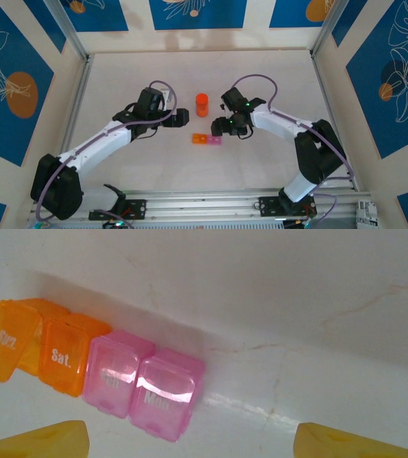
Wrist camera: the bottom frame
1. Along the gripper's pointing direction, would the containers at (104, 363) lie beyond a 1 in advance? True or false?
true
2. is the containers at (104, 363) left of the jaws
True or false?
true
